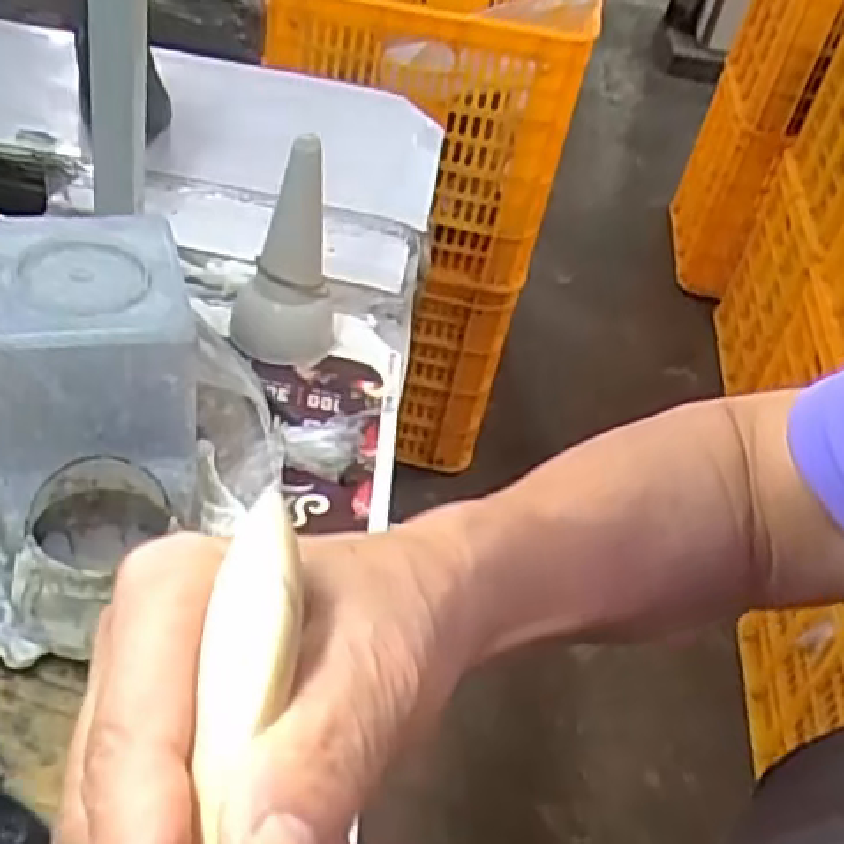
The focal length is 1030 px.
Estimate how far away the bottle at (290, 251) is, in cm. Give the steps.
Opposite edges: (299, 135), (299, 367)
Physical span ≈ 14.7 cm
Span in pixels = 367 − 135 = 232 px
Depth = focal length × physical span / span in pixels = 1030 × 14.7 / 232 = 65.3 cm
